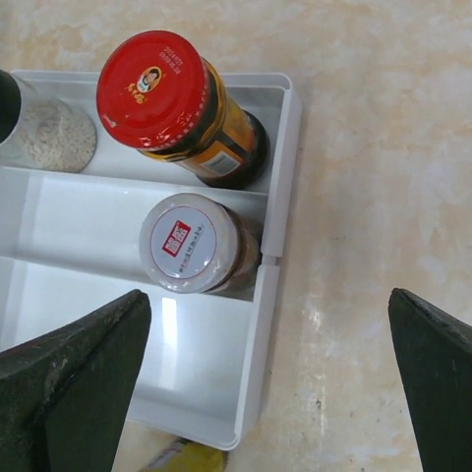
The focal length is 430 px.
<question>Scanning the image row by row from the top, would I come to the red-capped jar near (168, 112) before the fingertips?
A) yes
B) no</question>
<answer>A</answer>
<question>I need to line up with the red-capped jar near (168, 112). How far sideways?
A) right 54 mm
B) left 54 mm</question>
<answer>B</answer>
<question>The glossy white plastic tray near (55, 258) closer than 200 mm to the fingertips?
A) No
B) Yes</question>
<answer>A</answer>
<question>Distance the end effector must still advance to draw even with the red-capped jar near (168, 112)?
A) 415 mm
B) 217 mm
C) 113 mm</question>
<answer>C</answer>
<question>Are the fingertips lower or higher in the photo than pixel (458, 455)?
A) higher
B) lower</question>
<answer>A</answer>
